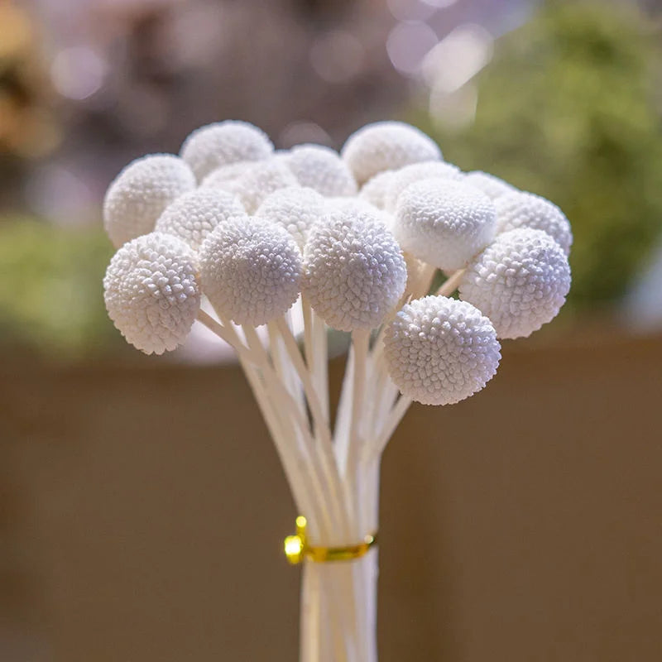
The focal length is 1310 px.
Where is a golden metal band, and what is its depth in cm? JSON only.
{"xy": [322, 553], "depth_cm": 33.6}
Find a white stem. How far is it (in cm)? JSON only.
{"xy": [319, 434], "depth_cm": 32.3}
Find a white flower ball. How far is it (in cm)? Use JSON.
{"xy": [153, 292], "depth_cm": 29.3}
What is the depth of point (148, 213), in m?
0.33
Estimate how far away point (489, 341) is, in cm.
29.3
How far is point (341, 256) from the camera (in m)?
0.29
